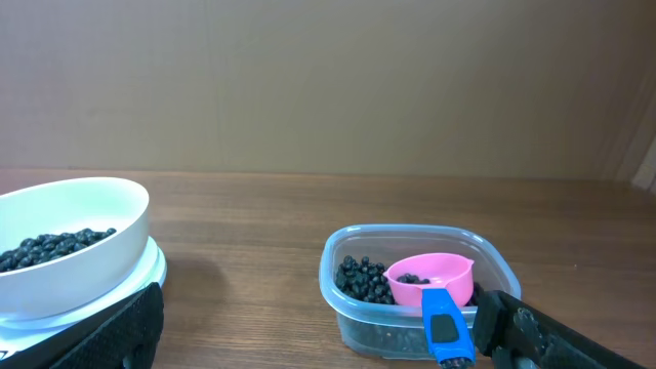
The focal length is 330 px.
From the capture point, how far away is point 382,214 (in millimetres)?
505

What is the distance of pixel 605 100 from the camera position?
1.830 ft

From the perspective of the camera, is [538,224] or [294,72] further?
[294,72]

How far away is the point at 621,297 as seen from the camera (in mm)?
350

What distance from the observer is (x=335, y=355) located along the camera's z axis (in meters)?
0.288

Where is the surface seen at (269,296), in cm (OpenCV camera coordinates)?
(-5.8, 11.9, 34.9)

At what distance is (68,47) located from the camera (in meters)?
0.556

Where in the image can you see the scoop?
[431, 279]

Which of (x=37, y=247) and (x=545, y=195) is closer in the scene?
(x=37, y=247)

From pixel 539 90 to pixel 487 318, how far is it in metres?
0.592

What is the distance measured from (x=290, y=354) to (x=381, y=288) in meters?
0.101

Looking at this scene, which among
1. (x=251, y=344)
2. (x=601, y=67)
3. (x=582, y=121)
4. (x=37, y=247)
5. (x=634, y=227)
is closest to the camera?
(x=251, y=344)

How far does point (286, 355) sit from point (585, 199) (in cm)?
55.3

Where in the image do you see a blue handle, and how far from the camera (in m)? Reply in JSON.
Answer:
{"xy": [442, 327], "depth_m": 0.202}

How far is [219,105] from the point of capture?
1.932 ft

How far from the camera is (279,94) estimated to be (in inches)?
22.73

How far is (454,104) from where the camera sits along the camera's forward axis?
0.571 metres

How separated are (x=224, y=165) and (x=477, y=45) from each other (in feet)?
1.600

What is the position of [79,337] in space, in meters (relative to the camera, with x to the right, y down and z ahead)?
(-0.048, 0.030, 0.065)
